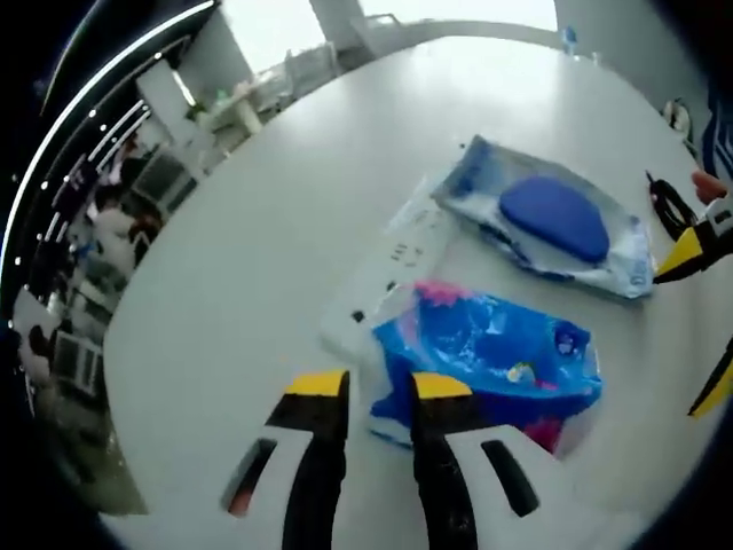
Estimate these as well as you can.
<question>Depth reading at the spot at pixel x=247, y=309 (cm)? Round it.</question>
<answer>about 21 centimeters</answer>
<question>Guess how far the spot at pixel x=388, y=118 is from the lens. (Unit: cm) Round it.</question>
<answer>about 35 centimeters</answer>
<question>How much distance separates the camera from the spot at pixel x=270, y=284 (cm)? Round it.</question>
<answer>about 22 centimeters</answer>
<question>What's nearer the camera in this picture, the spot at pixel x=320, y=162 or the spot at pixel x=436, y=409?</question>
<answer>the spot at pixel x=436, y=409</answer>
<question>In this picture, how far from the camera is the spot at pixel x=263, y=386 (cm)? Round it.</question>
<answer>about 17 centimeters</answer>
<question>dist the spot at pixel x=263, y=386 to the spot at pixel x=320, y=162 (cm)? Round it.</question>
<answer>about 29 centimeters</answer>
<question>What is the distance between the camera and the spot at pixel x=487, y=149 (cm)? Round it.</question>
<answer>about 21 centimeters</answer>
